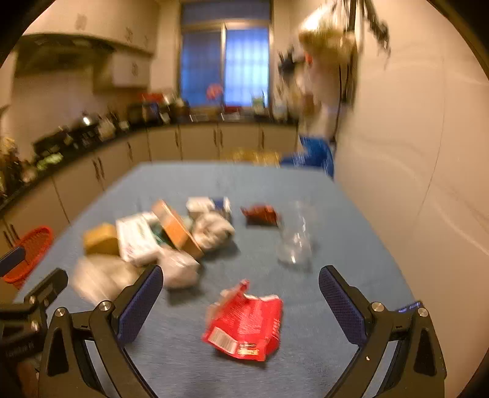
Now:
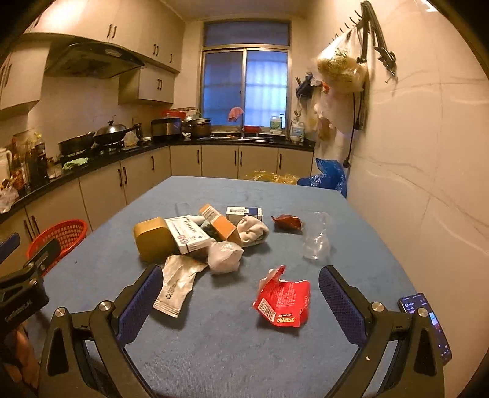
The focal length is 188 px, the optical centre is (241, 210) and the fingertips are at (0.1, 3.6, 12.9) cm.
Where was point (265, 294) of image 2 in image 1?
[221, 321]
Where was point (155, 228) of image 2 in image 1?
[101, 238]
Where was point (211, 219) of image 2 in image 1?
[164, 222]
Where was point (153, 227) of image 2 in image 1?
[99, 238]
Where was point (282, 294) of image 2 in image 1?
[247, 316]
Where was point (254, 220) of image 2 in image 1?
[215, 219]
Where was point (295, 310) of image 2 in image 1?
[261, 339]
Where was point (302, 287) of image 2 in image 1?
[271, 307]
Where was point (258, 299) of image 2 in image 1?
[209, 330]
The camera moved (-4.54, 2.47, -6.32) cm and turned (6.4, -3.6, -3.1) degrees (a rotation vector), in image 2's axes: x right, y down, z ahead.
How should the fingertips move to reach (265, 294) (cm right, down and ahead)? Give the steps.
Match in image 1: (221, 321)
Lens distortion: too large to triangulate
Estimated depth ≈ 21.4 cm
Right of the camera ≈ 3.1 cm
Down from the camera ≈ 10.3 cm
From the fingertips = (right, down, depth) - fingertips = (3.1, 10.3, 21.4) - (0.1, 3.6, 12.9) = (3.0, 6.7, 8.5) cm
Between the fingers? no
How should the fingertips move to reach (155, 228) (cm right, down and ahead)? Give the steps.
Match in image 1: (101, 238)
Lens distortion: too large to triangulate
Estimated depth ≈ 27.6 cm
Right of the camera ≈ -13.7 cm
Down from the camera ≈ 2.8 cm
From the fingertips = (right, down, depth) - fingertips = (-13.7, 2.8, 27.6) - (0.1, 3.6, 12.9) = (-13.8, -0.8, 14.7) cm
Between the fingers? no
